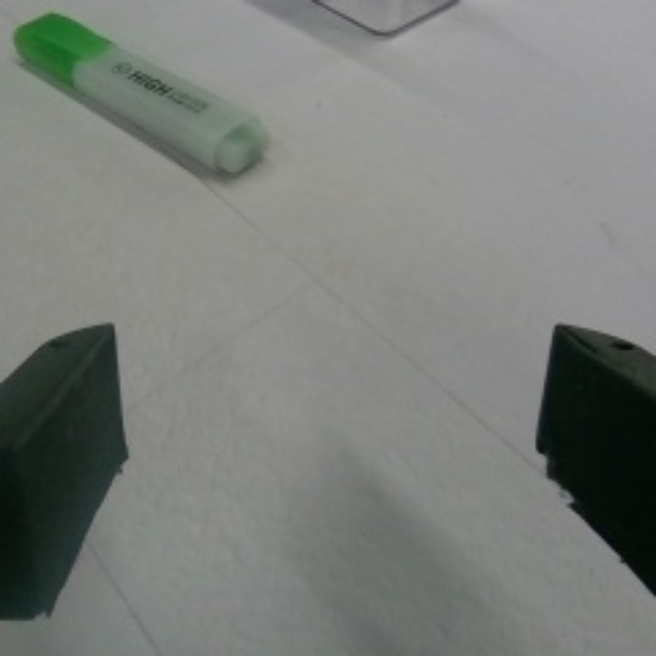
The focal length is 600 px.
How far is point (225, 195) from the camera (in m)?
0.201
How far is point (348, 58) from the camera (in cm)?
24.9
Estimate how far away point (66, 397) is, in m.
0.076
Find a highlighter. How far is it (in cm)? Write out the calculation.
Pixel: (146, 88)
Opposite edges: (126, 118), (153, 67)
Size in the image = sqrt((153 - 126)**2 + (118 - 67)**2) = 58 px
True size ~ 2.1 cm
Distance = focal length * true size / size in the image = 600 * 2.1 / 58 = 21.7 cm
